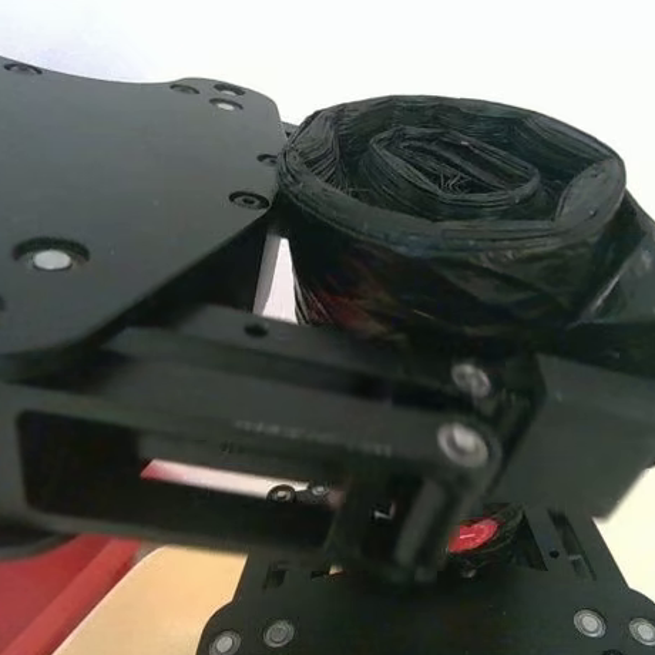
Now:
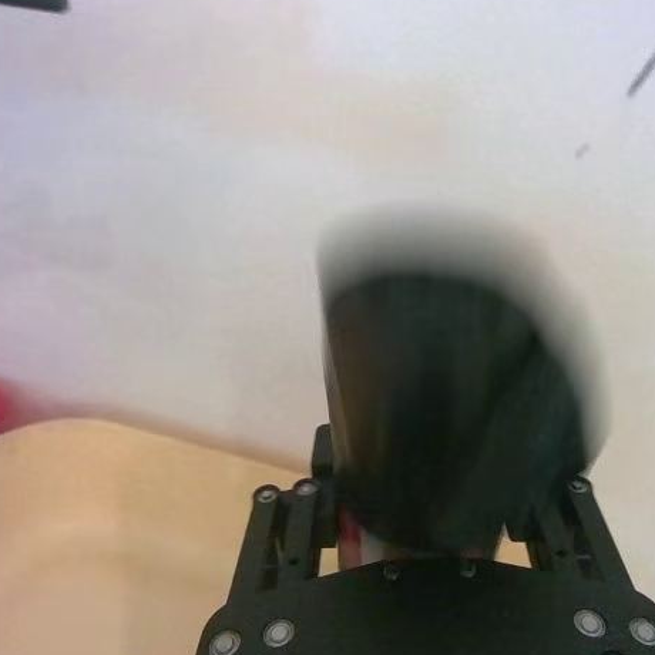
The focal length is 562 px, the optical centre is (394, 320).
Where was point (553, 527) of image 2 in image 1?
on the gripper
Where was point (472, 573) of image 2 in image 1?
on the gripper
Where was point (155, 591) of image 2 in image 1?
out of view
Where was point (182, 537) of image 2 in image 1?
out of view
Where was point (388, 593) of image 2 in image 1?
on the gripper
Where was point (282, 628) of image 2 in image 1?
on the gripper
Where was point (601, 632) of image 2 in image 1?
on the gripper
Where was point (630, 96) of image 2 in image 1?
out of view
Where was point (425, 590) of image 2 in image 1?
on the gripper
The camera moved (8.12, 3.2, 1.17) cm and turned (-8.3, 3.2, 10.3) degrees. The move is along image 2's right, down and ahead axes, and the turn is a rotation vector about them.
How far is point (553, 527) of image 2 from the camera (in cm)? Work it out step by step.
Match in image 1: it moves with the camera, so can't triangulate
Depth ~ 13.7 cm
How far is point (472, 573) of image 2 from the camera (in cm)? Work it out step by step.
Match in image 1: it moves with the camera, so can't triangulate
Depth ~ 11.2 cm
